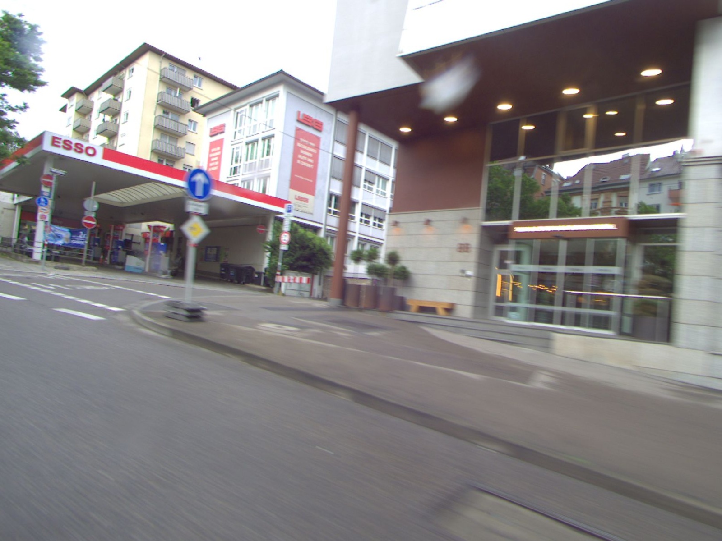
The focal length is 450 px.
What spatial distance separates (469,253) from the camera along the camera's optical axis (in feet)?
48.6

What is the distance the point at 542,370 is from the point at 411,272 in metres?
8.83

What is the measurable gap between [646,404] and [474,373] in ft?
8.20

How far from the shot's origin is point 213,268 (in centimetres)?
4096

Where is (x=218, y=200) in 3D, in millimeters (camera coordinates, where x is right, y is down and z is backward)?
(-9894, -4675, -31988)

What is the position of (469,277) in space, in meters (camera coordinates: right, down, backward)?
(3.63, 0.21, -14.69)

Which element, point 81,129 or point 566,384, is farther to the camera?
point 81,129

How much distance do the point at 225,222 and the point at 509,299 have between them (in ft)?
105

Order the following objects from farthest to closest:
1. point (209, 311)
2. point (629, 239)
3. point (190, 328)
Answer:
point (629, 239) > point (209, 311) > point (190, 328)

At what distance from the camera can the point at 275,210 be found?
32651mm

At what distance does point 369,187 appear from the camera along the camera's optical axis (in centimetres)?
4391

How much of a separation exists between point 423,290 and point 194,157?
50.1 m

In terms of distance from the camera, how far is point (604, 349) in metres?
9.20

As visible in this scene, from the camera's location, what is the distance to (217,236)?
4108 cm

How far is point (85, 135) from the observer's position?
69093 millimetres

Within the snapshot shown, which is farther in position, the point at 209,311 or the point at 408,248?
the point at 408,248

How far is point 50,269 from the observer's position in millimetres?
21619

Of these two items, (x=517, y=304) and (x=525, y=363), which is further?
(x=517, y=304)

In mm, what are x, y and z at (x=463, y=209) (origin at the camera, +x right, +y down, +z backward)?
(3537, -2000, -15124)

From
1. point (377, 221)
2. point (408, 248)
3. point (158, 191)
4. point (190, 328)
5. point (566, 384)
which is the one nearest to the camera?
point (566, 384)

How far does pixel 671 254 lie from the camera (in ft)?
148

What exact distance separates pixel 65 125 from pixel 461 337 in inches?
3185

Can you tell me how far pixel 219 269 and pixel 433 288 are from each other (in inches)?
1130
